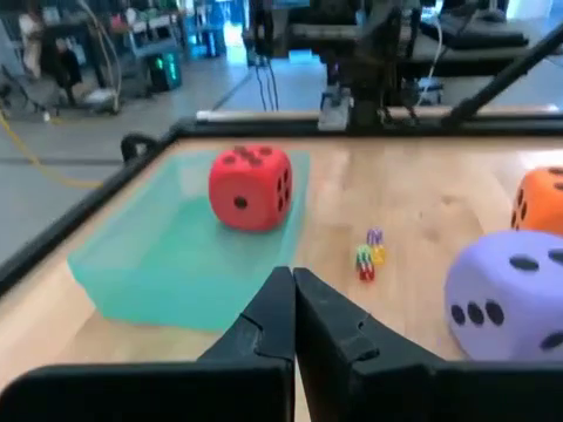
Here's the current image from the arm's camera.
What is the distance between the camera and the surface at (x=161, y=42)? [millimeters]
4274 mm.
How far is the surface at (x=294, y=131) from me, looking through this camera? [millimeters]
685 mm.
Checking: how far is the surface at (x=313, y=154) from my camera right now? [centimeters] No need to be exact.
62 cm.
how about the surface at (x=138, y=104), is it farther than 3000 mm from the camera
Yes.
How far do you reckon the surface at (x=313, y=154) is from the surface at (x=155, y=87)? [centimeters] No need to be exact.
411 cm.
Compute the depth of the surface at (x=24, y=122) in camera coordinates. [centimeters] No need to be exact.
381 cm.
